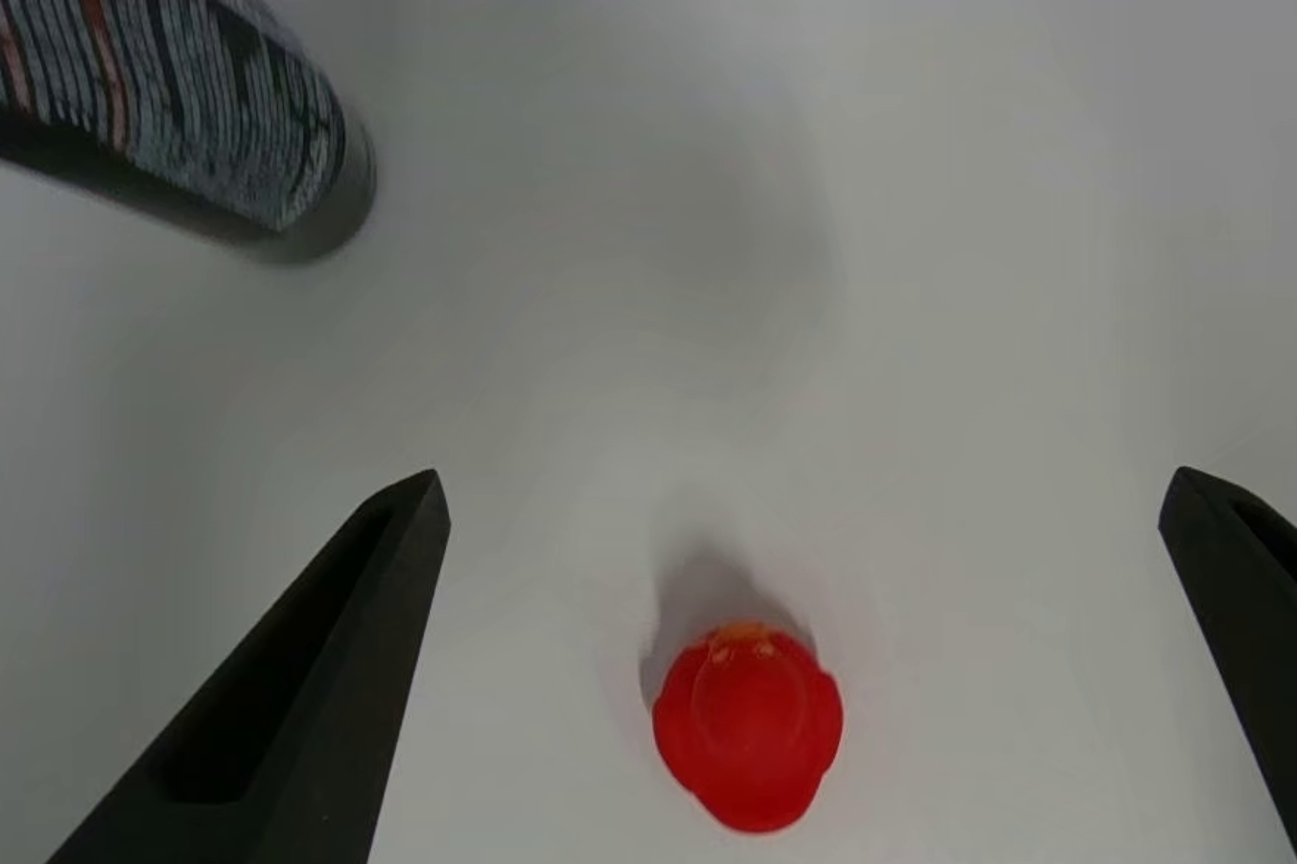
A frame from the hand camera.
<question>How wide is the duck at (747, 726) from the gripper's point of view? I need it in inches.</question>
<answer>Roughly 1.9 in</answer>
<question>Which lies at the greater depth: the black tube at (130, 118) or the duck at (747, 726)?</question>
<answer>The duck</answer>
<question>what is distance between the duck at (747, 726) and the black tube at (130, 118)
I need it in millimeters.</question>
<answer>Roughly 158 mm</answer>
